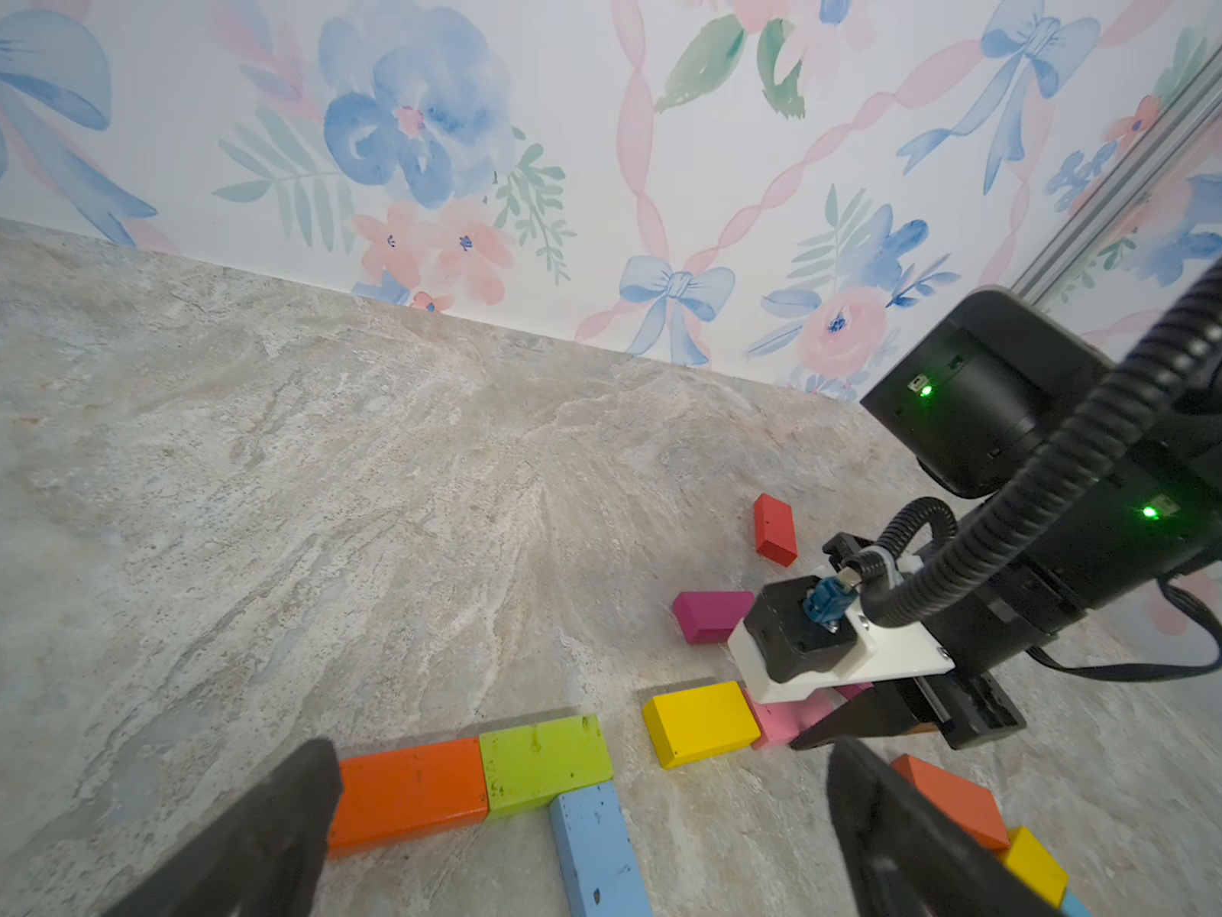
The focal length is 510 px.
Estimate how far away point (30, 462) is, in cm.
25.2
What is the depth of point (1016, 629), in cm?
21.6
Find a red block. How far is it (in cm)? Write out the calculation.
Pixel: (776, 542)
Opposite edges: (772, 497), (778, 562)
Apparent span = √((778 − 772)² + (562 − 497)²) = 65 px
True span ≈ 5.5 cm
Depth = focal length × true span / apparent span = 510 × 5.5 / 65 = 43.2 cm
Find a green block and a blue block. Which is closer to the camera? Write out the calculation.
Green block: at (547, 759), depth ≈ 22.8 cm
Blue block: at (603, 883), depth ≈ 20.3 cm
Compare the depths: 20.3 < 22.8
Closer to the camera: blue block
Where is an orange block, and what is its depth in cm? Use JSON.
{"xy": [415, 791], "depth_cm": 20.2}
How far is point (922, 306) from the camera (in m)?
0.668
